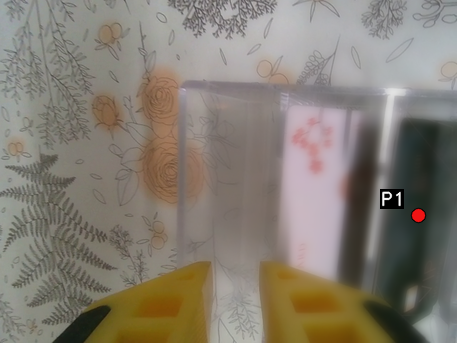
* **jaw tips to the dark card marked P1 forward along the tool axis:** 2cm
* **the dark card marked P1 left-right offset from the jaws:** 7cm right
